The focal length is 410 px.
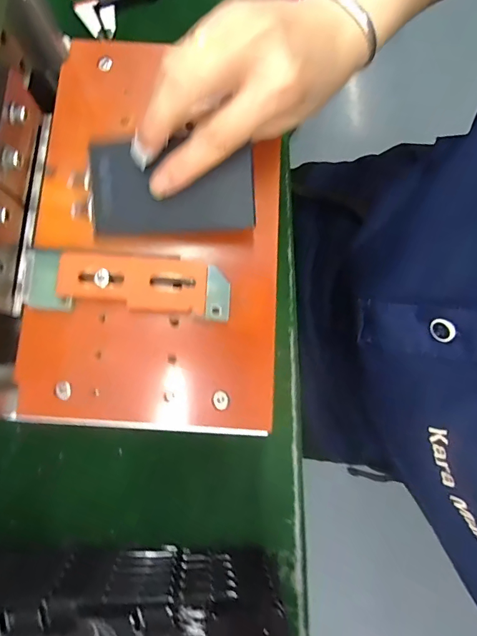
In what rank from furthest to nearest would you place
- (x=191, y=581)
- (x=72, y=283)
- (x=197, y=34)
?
1. (x=191, y=581)
2. (x=72, y=283)
3. (x=197, y=34)

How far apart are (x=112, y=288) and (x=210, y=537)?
0.731 ft

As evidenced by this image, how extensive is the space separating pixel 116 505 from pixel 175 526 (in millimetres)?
48

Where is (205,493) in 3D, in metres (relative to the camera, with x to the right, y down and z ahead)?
(-0.029, 0.143, 0.357)

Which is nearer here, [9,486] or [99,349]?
[99,349]

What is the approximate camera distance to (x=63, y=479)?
330mm

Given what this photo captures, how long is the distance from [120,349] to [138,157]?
0.344ft

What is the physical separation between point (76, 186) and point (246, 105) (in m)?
0.11

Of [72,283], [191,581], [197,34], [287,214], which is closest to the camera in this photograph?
[197,34]

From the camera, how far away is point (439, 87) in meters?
0.45

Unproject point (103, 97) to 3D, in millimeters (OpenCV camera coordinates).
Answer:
(-83, -135, 230)

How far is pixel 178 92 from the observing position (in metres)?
0.17

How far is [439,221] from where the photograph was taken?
9.34 inches

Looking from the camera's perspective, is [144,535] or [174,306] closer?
[174,306]

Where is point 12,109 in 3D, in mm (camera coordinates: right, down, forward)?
(-116, -107, 190)

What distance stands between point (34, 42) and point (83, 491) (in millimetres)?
320

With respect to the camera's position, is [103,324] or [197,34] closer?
[197,34]

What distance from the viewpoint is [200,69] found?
0.17 meters

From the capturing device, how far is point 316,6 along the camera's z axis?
0.670 ft

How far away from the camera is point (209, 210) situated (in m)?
0.22

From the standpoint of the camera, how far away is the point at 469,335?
207mm

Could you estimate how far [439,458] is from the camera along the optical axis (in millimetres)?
217

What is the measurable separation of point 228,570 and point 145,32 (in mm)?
468
